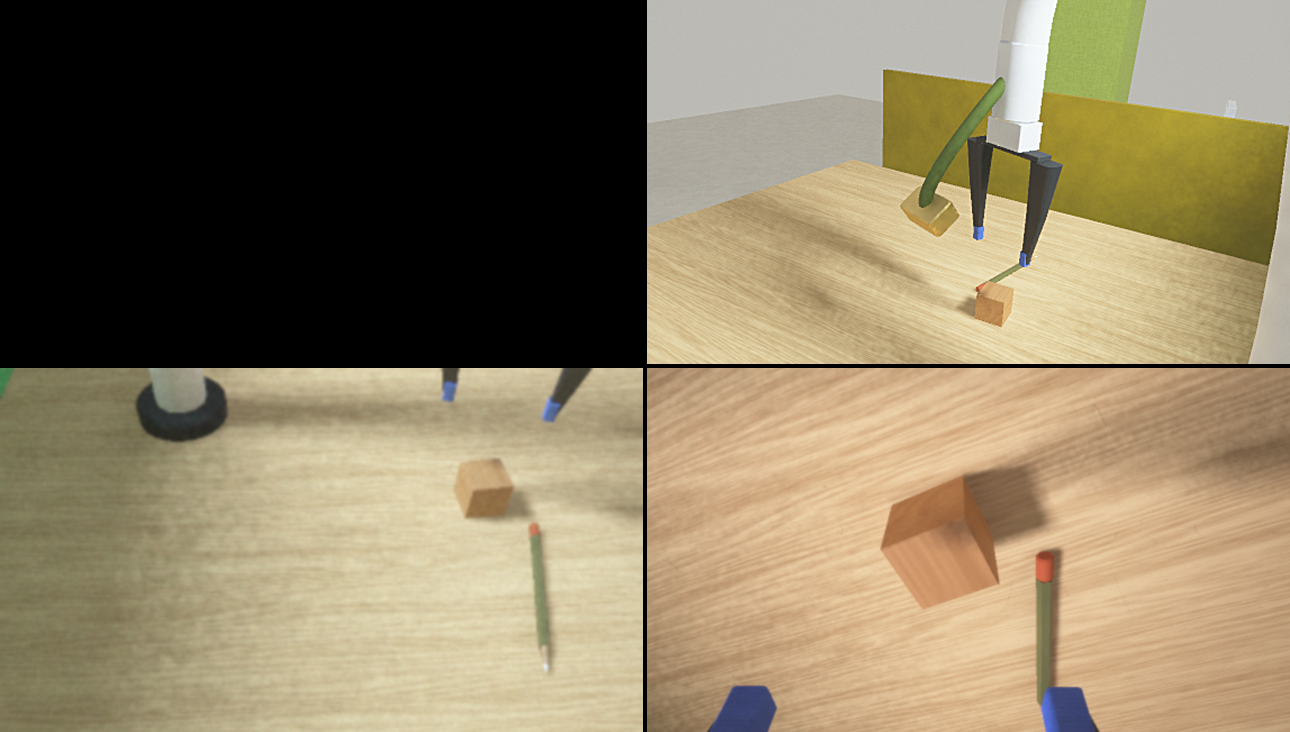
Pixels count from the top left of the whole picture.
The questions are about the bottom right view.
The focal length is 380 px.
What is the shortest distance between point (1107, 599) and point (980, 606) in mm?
70

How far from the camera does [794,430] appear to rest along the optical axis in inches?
6.01

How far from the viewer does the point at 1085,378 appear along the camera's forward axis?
0.480 feet

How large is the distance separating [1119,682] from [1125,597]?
7.8 centimetres

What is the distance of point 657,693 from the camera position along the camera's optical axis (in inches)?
10.04

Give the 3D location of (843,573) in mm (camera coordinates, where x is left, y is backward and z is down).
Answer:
(66, -198, 12)

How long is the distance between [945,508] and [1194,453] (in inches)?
4.26

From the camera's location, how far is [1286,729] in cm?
30.1

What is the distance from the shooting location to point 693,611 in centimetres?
21.1

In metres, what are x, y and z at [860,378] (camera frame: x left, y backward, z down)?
(0.042, -0.142, -0.066)

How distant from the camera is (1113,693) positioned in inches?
10.55

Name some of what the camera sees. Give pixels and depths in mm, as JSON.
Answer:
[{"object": "pencil", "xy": [1044, 620], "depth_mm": 212}, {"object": "block", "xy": [941, 544], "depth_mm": 146}]

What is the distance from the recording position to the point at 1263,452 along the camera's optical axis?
0.549 feet

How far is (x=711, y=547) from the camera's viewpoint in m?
0.185
